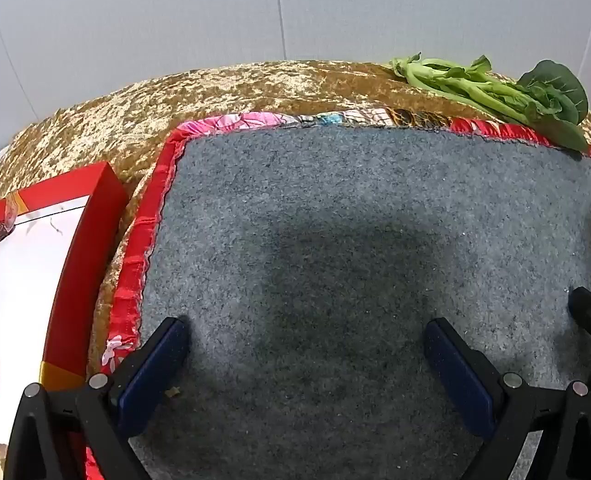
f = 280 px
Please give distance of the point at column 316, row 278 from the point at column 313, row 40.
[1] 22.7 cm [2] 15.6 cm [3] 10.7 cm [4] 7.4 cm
1
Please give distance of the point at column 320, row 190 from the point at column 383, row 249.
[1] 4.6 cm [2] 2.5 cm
1
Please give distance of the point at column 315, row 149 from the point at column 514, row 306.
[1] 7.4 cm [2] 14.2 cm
2
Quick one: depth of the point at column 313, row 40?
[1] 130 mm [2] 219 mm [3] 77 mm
2
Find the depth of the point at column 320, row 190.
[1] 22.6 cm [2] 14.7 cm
2
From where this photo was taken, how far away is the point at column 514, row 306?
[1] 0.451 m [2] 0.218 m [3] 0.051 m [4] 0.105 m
4
